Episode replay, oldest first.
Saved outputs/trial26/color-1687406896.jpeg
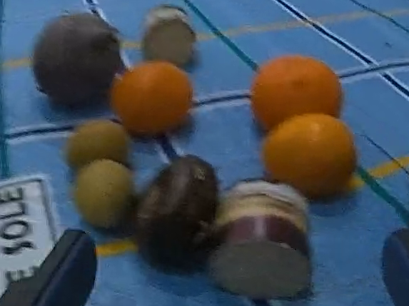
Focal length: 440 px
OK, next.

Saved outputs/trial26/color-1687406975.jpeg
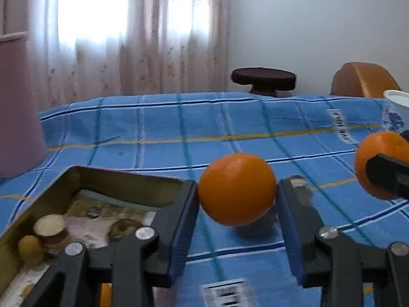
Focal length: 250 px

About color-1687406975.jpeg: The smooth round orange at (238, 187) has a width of 0.038 metres.
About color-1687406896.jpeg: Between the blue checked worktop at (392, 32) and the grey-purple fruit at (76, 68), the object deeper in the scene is the blue checked worktop.
